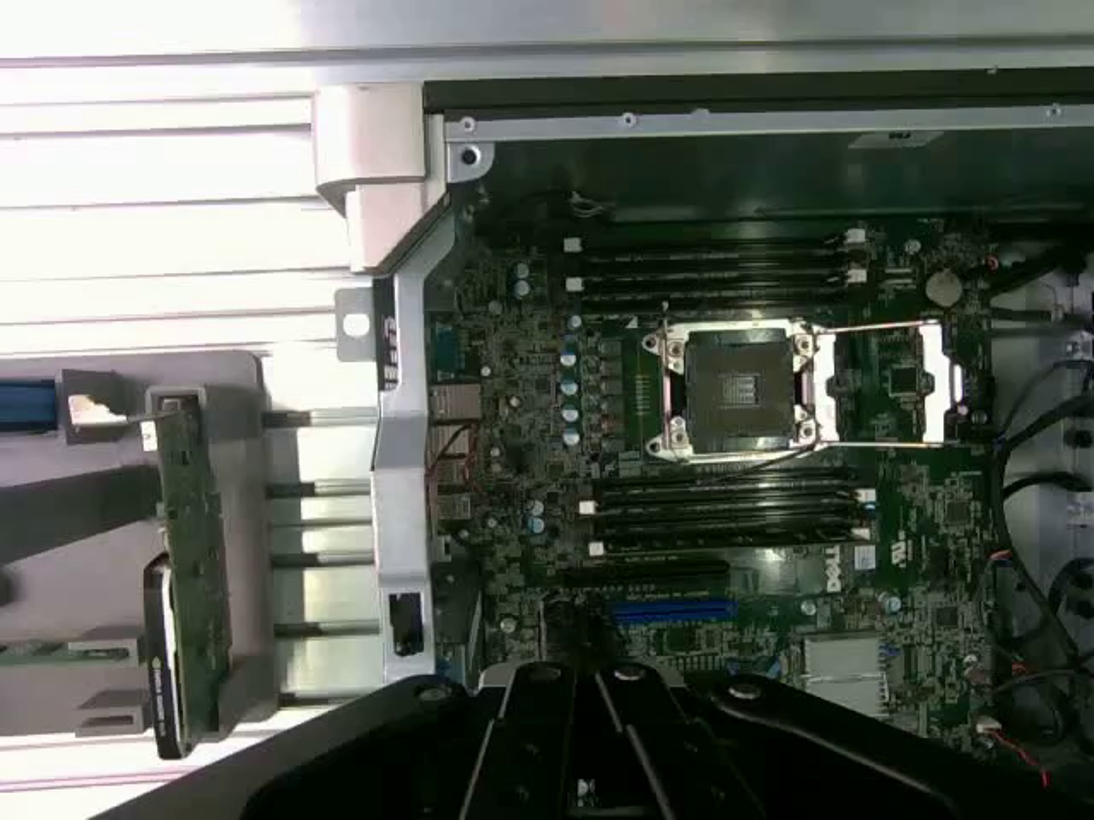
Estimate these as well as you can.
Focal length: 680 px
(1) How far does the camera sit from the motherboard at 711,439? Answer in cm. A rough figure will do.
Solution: approximately 36 cm
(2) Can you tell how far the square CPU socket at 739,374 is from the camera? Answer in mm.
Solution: approximately 360 mm
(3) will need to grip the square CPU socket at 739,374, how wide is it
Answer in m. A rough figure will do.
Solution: approximately 0.06 m
